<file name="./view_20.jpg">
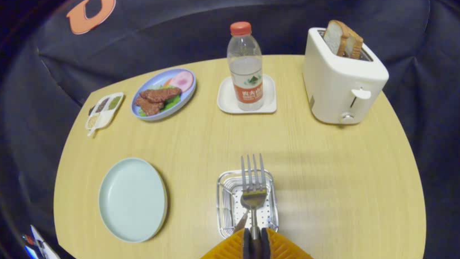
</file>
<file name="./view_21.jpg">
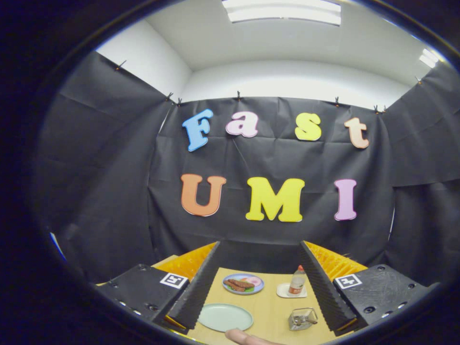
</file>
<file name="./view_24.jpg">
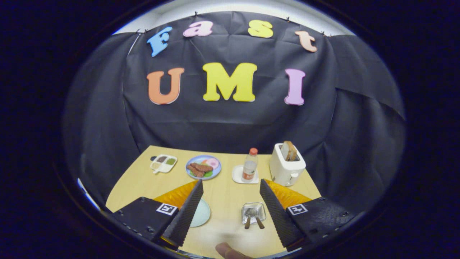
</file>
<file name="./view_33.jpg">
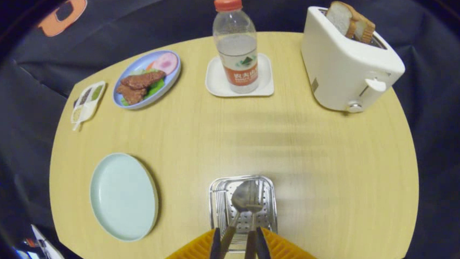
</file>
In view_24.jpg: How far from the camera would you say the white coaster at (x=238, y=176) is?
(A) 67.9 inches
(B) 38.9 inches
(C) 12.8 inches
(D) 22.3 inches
(D) 22.3 inches
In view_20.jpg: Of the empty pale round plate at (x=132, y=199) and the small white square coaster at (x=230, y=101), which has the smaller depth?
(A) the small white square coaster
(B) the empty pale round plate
(B) the empty pale round plate
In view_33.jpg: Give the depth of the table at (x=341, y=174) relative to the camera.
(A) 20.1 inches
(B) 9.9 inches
(B) 9.9 inches
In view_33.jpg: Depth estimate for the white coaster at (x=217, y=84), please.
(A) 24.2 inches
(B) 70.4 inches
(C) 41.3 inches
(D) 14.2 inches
(D) 14.2 inches
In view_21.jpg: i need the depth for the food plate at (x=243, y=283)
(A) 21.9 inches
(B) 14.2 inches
(A) 21.9 inches
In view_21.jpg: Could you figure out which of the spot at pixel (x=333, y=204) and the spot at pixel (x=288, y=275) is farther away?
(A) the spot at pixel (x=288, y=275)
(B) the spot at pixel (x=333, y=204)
(B) the spot at pixel (x=333, y=204)
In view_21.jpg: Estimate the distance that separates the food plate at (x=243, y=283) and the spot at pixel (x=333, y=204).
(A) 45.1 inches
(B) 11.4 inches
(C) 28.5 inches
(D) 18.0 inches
(C) 28.5 inches
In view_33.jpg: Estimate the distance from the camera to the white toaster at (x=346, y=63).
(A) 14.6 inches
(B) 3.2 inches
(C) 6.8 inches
(C) 6.8 inches
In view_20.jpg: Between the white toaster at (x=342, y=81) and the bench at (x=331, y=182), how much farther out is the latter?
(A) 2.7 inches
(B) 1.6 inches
(B) 1.6 inches
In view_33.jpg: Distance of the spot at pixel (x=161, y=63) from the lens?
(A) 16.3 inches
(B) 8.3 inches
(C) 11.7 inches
(A) 16.3 inches
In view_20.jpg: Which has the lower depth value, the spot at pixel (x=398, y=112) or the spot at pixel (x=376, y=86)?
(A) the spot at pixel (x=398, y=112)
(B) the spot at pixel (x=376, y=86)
(B) the spot at pixel (x=376, y=86)
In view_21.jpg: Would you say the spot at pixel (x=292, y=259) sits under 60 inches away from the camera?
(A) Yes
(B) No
(A) Yes
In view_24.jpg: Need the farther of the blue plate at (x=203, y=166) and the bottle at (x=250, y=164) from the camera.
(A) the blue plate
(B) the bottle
(A) the blue plate
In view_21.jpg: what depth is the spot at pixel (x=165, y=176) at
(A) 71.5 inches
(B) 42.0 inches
(B) 42.0 inches
